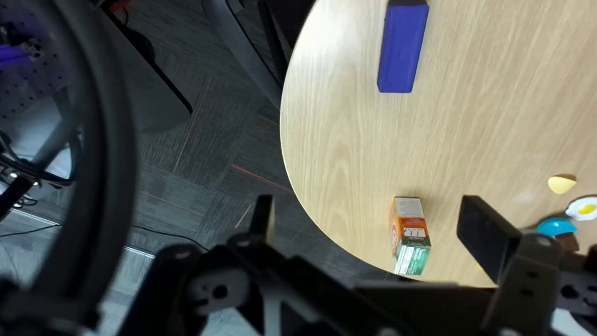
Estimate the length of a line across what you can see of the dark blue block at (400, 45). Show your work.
Actual span ≈ 5.4 cm
Endpoints: (382, 43), (420, 49)
Apparent span = √((420 − 382)² + (49 − 43)²) = 38 px
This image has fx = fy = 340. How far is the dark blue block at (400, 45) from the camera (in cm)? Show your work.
Depth = focal length × actual span / apparent span = 340 × 5.4 / 38 = 48.3 cm
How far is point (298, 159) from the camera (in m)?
0.635
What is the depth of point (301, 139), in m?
0.607
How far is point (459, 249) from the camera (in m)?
0.781
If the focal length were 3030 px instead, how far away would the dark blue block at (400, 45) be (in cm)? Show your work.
Depth = focal length × actual span / apparent span = 3030 × 5.4 / 38 = 430.6 cm
